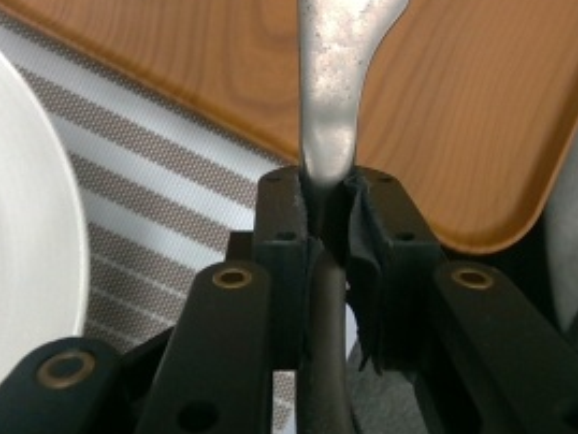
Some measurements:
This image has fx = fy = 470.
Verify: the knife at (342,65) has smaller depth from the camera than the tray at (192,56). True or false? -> true
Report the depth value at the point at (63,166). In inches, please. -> around 6.3 in
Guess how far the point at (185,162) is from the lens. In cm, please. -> around 19.9 cm
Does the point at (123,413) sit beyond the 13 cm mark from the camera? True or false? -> false
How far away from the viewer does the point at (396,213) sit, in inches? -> around 3.5 in
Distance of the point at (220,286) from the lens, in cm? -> around 7.4 cm
